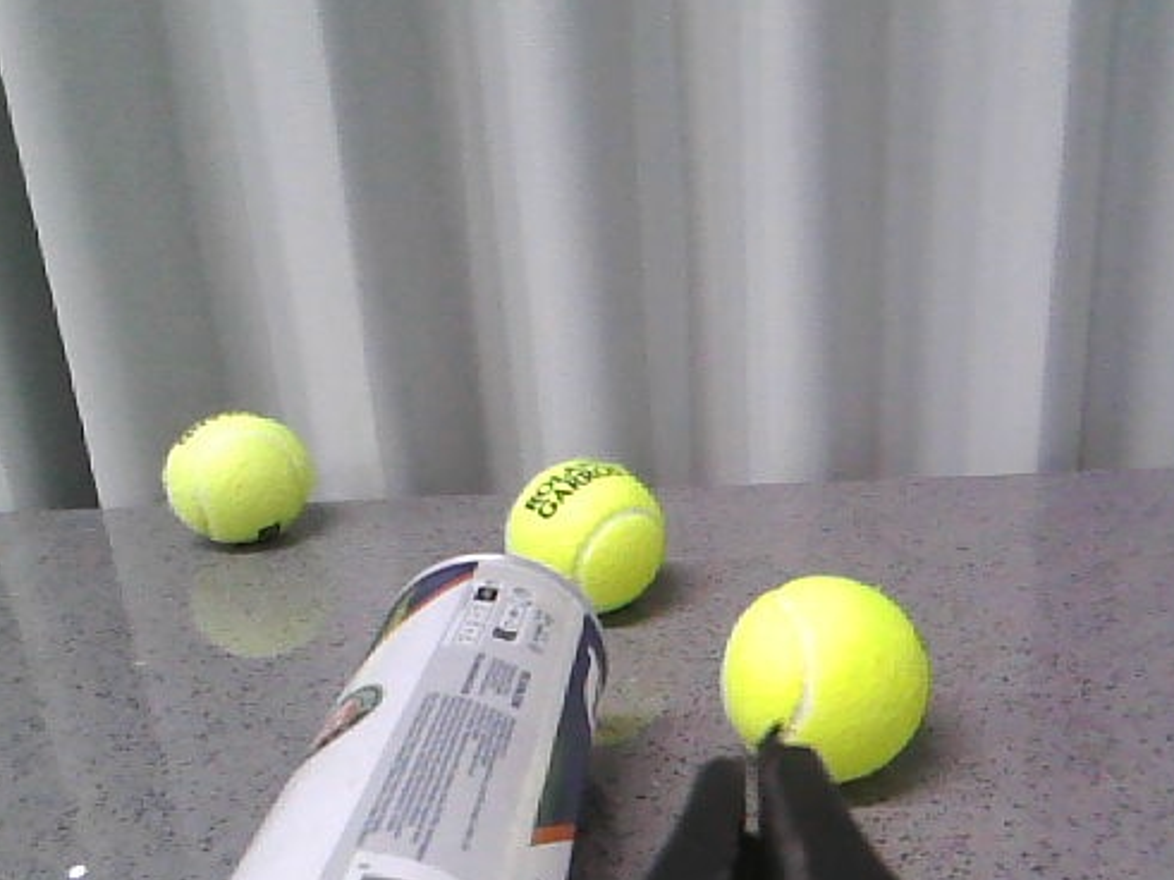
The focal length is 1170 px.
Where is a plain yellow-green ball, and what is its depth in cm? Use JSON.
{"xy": [826, 677], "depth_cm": 35.8}
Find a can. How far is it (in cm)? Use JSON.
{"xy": [402, 857], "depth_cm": 24.4}
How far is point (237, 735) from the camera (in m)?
0.427
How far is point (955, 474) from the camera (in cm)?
69.9
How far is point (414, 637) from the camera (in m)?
0.331
